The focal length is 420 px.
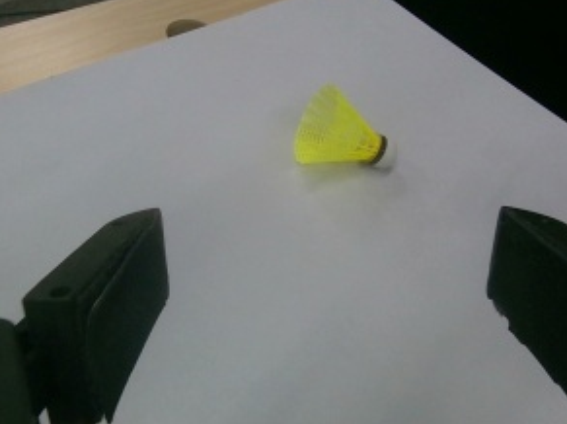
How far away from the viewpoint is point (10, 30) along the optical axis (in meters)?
0.39

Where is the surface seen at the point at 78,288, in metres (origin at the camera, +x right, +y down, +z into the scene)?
(-0.032, 0.012, 0.066)

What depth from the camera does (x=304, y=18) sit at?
0.46 meters

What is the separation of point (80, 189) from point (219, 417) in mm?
175

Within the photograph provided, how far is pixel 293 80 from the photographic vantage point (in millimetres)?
401

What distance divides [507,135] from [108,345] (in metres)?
0.45

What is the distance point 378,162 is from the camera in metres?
0.34

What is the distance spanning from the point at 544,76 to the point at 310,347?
68.1 centimetres

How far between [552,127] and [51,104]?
0.48 meters

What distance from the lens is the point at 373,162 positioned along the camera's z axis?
34.6 cm

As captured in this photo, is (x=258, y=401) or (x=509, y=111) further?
(x=509, y=111)

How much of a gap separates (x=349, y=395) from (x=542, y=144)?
334mm

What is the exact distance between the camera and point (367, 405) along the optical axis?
0.25 metres

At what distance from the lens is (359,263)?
30.6cm

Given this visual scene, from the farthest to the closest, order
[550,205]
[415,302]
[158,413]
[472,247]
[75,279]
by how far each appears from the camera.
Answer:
[550,205] > [472,247] > [415,302] > [158,413] > [75,279]

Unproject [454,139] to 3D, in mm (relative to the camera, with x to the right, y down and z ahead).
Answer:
(165, -70, 404)

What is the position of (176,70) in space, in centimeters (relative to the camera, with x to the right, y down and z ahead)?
(-9.5, -12.5, 37.3)

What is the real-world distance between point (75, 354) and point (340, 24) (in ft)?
1.56

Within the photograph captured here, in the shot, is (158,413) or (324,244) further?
(324,244)

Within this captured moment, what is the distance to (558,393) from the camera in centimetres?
28.4

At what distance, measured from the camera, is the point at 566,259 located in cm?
7.4

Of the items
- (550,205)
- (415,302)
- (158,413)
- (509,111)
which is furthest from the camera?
(509,111)

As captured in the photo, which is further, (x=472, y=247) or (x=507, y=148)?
(x=507, y=148)
